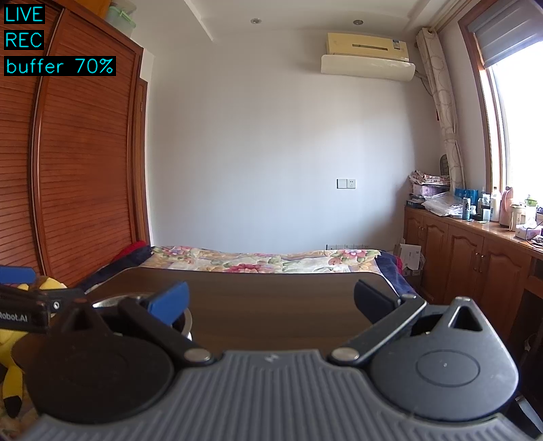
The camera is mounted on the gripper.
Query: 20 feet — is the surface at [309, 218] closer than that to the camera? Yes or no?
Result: Yes
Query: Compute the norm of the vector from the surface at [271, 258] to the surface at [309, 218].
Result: 2.7 feet
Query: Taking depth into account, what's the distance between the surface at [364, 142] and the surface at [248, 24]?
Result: 5.1 feet
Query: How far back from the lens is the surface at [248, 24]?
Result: 5.9 feet
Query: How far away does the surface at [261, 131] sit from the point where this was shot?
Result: 6.9 feet
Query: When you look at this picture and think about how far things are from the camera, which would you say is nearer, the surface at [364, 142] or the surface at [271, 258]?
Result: The surface at [271, 258]
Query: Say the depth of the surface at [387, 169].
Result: 6.7 feet
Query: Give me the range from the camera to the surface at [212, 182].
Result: 7.3 feet
